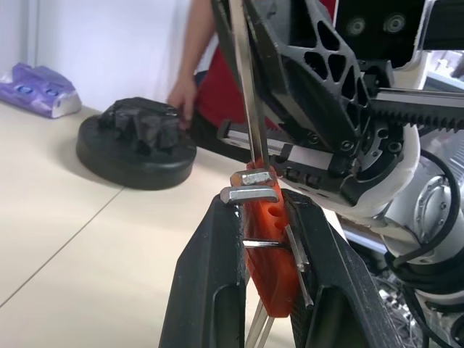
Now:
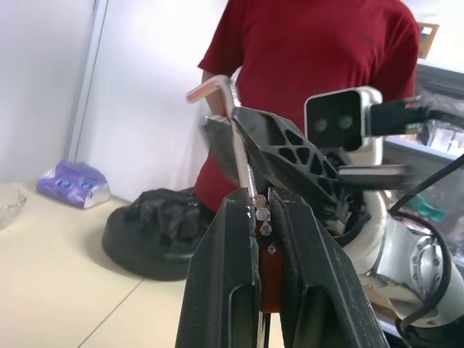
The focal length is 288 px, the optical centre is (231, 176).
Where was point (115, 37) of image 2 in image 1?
out of view
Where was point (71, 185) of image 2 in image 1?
[33, 91]
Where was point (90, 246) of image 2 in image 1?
[63, 156]
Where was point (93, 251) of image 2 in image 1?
[67, 160]
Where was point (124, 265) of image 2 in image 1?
[101, 175]
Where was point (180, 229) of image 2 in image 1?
[159, 138]
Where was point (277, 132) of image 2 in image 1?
moved
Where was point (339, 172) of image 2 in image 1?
moved
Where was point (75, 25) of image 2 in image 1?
out of view
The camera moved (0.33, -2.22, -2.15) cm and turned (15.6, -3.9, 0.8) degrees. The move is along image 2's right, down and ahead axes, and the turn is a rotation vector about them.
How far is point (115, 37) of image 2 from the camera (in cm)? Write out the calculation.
Same point in image 1: out of view, so can't triangulate
Depth by eye ≈ 88.4 cm
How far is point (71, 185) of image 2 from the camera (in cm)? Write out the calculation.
Same point in image 1: (33, 91)
Lens distortion: small
Corrected for the turn = (33, 91) rotated by (-15.6, 3.9, -0.8) degrees = (67, 176)
Parallax in y = 176 - 185 = -9 px, too small to triangulate
Depth by eye ≈ 61.0 cm
